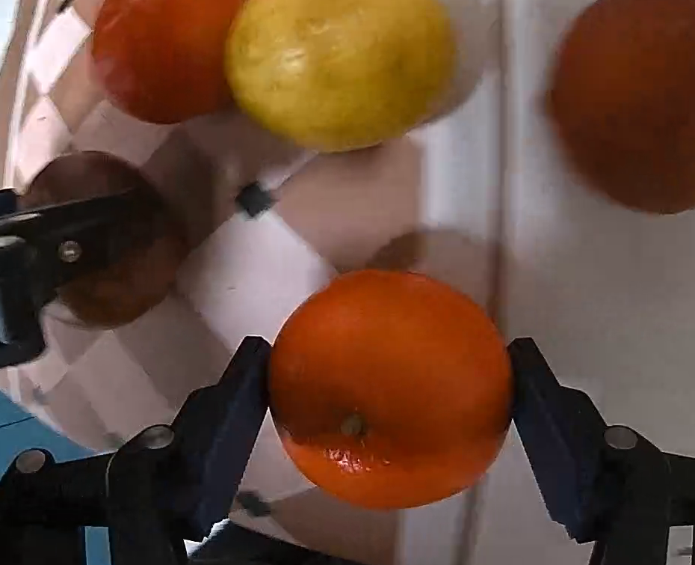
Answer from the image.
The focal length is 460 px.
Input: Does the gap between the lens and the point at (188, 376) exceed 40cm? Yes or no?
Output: no
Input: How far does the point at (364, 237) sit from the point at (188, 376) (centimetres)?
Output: ~9.3cm
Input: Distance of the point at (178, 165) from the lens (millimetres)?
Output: ~169mm
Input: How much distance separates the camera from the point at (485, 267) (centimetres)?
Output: ~12.8cm
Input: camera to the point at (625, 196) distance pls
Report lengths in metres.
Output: ~0.084m
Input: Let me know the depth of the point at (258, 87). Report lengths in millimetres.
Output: ~95mm
